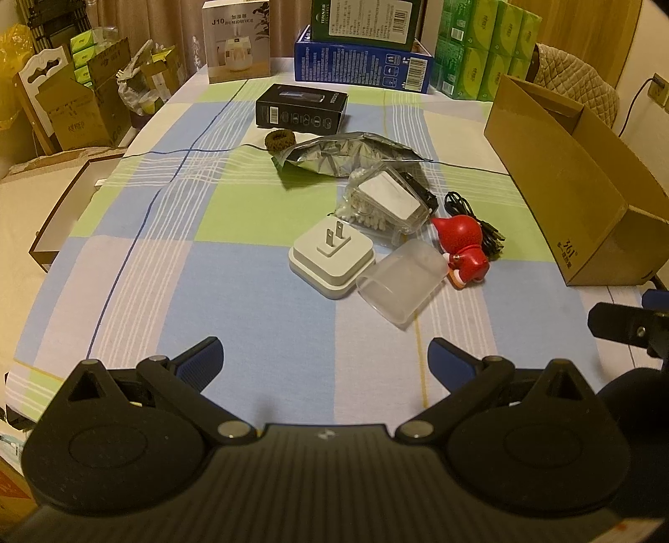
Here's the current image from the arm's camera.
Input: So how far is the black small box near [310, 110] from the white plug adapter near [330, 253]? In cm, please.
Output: 25.5 centimetres.
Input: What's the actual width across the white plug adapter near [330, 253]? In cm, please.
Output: 6.0 centimetres.
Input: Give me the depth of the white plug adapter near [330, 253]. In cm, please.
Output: 26.3 centimetres.
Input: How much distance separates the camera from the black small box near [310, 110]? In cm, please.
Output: 40.5 centimetres.
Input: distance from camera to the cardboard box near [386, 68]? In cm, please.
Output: 53.1 centimetres.
